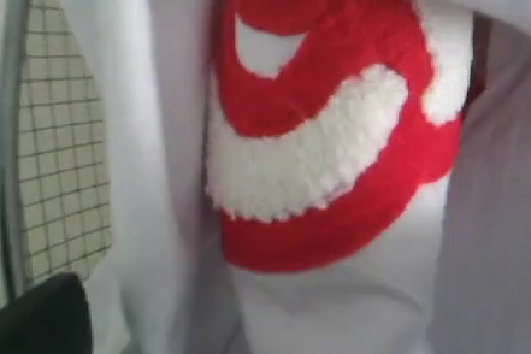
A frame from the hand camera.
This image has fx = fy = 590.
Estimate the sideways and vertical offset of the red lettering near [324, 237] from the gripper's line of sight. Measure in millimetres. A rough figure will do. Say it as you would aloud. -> One millimetre to the left, eighteen millimetres up
